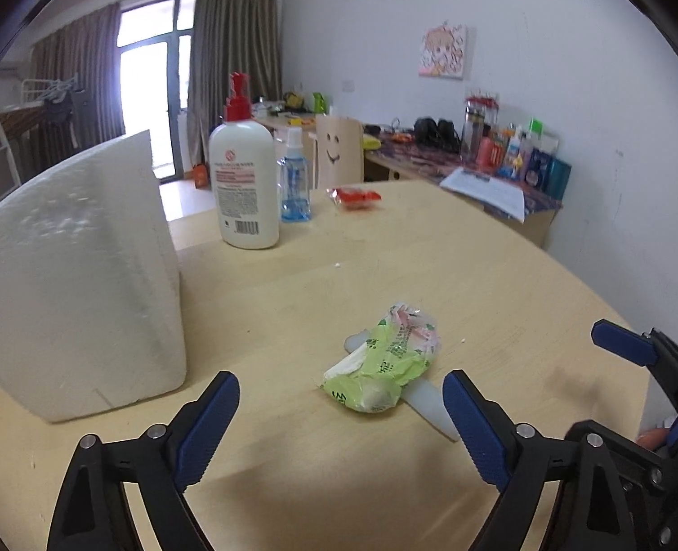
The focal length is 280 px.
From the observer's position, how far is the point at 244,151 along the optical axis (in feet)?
0.78

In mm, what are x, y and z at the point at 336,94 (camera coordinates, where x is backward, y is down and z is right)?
(-1827, -1418, -17)

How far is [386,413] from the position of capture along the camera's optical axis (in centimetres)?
16.1

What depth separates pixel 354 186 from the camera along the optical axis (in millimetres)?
501

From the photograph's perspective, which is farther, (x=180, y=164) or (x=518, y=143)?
(x=180, y=164)

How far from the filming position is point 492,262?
0.32 m

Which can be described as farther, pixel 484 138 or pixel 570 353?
pixel 484 138

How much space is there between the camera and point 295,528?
0.10 m

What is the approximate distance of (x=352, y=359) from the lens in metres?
0.16

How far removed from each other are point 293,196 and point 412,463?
0.32 metres

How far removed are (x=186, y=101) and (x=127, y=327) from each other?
3.58 m

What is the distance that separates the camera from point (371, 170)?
87.6 centimetres

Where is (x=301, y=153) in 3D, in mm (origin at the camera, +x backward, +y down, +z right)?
(-323, -154, -46)

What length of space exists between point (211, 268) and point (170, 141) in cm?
348.4

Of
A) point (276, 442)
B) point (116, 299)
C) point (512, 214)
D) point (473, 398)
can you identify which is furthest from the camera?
point (512, 214)

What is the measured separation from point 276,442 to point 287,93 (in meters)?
2.90

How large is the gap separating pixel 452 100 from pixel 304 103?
1.79m

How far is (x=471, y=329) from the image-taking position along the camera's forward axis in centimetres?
22.4

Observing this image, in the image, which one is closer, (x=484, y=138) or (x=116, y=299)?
(x=116, y=299)

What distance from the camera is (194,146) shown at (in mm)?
2701

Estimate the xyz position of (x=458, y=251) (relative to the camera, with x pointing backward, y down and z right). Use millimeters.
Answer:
(-337, -33, 156)

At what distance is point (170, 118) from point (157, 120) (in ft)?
0.56

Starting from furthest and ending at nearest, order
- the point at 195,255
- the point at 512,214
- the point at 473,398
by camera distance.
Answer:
the point at 512,214, the point at 195,255, the point at 473,398
